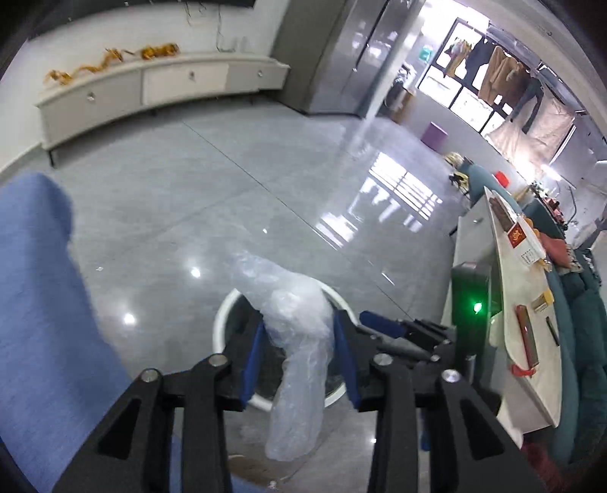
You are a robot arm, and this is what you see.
Query: is the camera less than 83 in away from the surface at (298, 205)
Result: Yep.
Query: What's the 3D distance the surface at (225, 259) to the surface at (298, 205)? Measure in inches.
Result: ~16.0 in.
Query: Guess how far the surface at (164, 197) is from the lens. Measure in inches.
Result: ~29.9 in.
Query: How far do you reckon the surface at (269, 97) is from the surface at (209, 70)? Measure in inches.
Result: ~31.9 in.
Query: Identify the one closer to the camera: the surface at (209, 70) or the surface at (225, 259).
Result: The surface at (225, 259).
